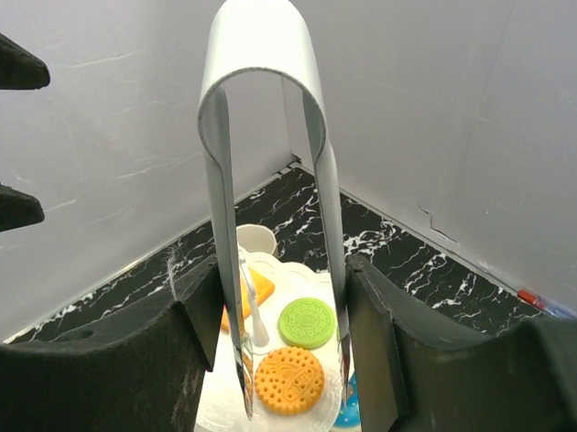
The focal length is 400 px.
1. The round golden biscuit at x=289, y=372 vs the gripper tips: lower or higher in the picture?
The round golden biscuit at x=289, y=372 is lower in the picture.
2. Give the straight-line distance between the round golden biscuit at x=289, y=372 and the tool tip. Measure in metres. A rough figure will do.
0.15 m from the fingertips.
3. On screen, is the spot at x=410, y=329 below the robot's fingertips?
Yes.
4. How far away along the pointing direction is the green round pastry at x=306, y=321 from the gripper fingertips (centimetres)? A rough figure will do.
Roughly 5 cm.
